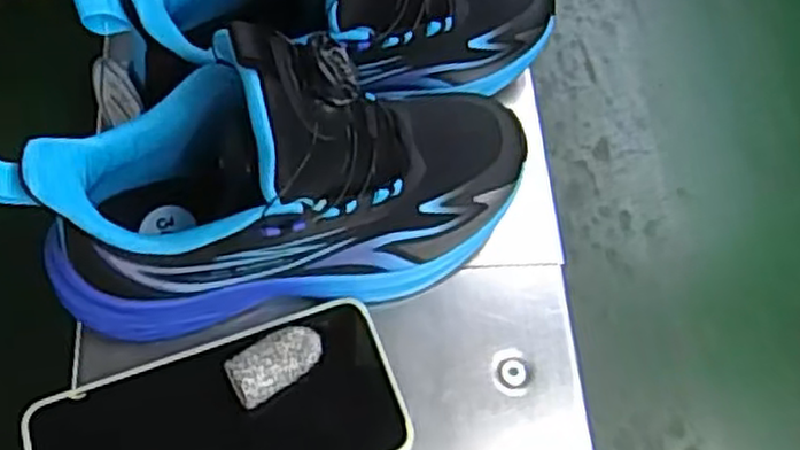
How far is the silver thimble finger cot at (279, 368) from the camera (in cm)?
37.6
